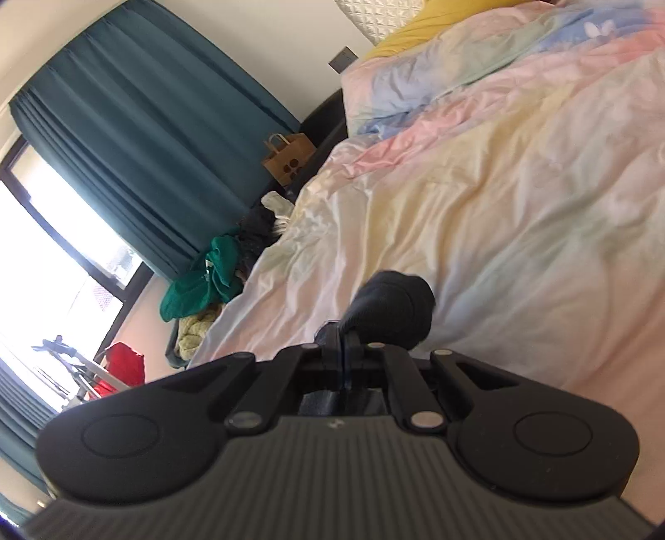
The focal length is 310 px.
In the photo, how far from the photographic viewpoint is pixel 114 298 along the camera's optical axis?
1.51 m

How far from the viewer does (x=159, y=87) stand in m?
1.45

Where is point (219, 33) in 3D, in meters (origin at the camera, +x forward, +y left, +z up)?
(1.456, 0.751, 1.415)

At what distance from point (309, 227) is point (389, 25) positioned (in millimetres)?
895

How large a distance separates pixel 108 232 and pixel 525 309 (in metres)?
2.00

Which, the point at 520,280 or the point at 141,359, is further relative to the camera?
the point at 141,359

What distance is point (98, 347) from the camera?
1447 millimetres

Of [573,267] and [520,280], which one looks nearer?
[573,267]

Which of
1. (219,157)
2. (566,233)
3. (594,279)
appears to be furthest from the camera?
(219,157)

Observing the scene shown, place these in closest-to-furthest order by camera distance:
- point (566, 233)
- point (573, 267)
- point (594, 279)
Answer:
point (594, 279) → point (573, 267) → point (566, 233)

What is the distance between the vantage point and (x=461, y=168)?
15.53 inches

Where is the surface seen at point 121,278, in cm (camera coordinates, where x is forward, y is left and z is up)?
(154.5, 132.5, -12.2)

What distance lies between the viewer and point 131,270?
5.174 ft

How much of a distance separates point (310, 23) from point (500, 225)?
57.71 inches

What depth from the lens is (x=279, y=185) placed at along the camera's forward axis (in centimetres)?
175.4

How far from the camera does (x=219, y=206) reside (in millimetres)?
1662

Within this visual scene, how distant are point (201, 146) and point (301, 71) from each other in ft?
2.37

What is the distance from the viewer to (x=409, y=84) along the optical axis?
2.219ft

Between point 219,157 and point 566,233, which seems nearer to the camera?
point 566,233

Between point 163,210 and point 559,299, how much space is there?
1.75 metres

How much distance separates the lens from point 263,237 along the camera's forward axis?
1.32 meters

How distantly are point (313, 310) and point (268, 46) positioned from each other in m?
1.66

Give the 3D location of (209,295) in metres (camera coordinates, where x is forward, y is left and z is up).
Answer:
(1.348, 0.606, -0.174)
